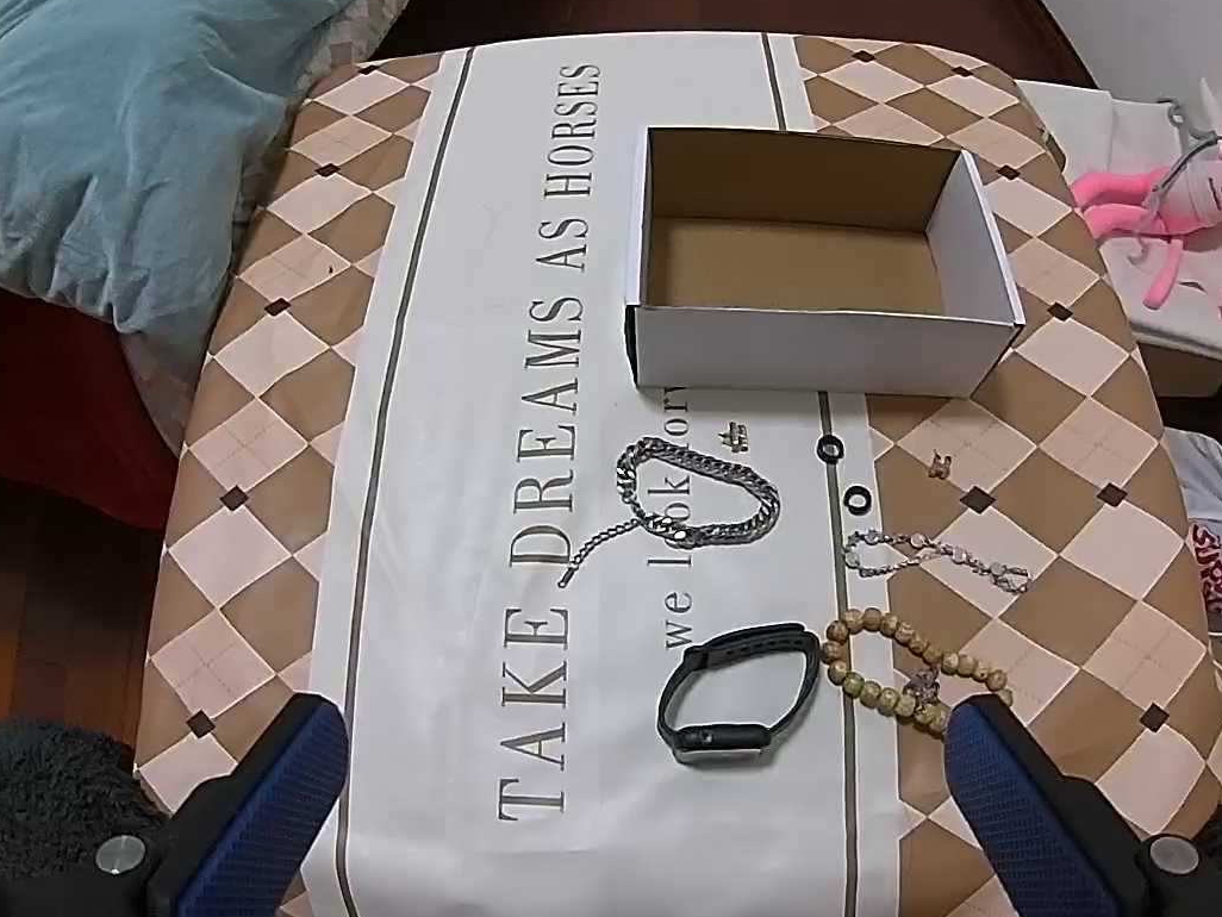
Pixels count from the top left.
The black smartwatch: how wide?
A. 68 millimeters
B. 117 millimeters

A

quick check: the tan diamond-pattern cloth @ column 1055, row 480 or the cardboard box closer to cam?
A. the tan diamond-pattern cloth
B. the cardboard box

A

